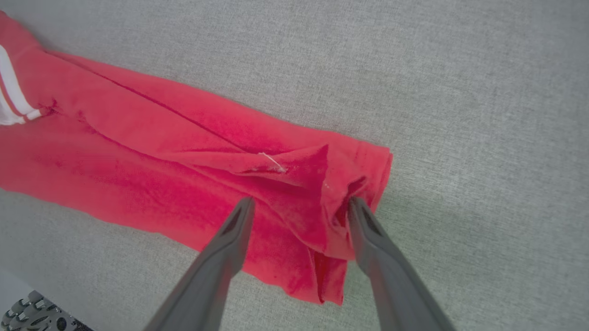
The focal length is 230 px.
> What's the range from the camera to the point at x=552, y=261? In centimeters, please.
about 12.8 cm
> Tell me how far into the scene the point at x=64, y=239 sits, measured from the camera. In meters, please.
about 0.200 m
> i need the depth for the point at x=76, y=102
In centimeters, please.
about 18.1 cm
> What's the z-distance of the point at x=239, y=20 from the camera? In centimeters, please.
about 18.7 cm
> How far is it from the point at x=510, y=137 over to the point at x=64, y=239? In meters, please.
about 0.360 m
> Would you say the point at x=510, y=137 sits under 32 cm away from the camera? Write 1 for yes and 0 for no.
1
